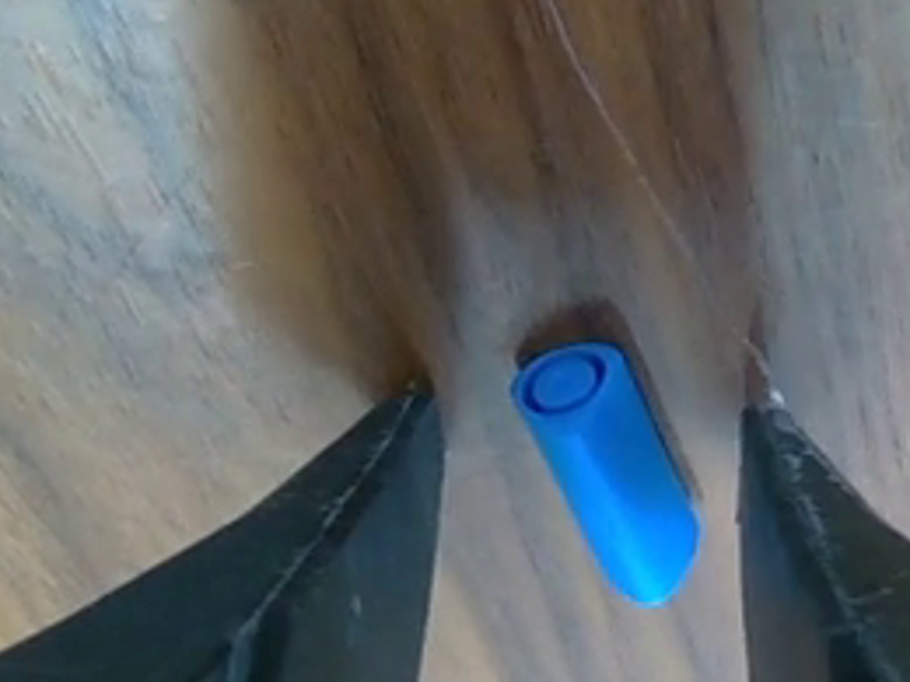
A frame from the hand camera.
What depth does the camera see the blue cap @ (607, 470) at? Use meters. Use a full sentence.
The blue cap @ (607, 470) is at a depth of 0.143 m.
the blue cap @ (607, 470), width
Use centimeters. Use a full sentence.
To fit around the blue cap @ (607, 470), the fingers should spread 1.3 cm.
